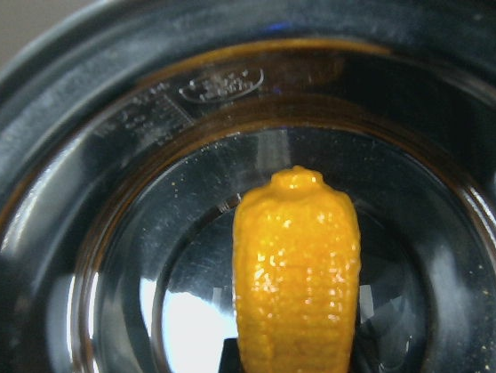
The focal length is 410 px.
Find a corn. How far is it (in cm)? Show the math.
Pixel: (296, 262)
Edge pixels: (235, 296), (357, 296)
Apparent size = 357 - 235 = 122 px
Real size: about 4.1 cm
Depth = focal length * real size / apparent size = 410 * 4.1 / 122 = 13.8 cm
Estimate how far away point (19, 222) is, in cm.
13.8
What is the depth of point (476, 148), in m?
0.153
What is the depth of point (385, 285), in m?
0.200
